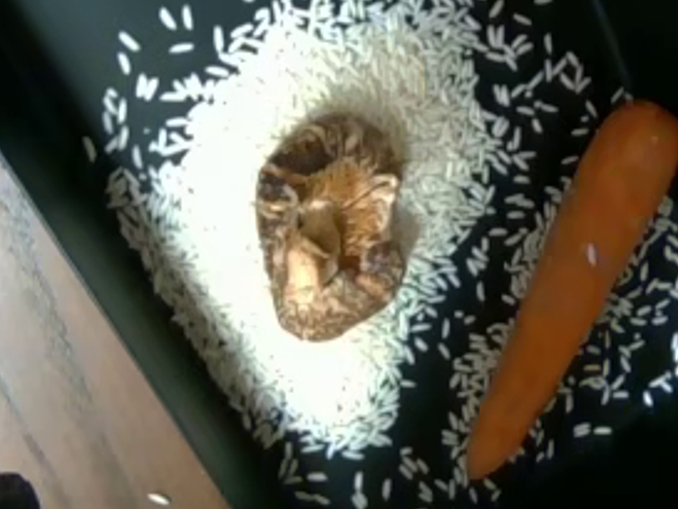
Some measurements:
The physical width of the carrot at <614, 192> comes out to 1in.
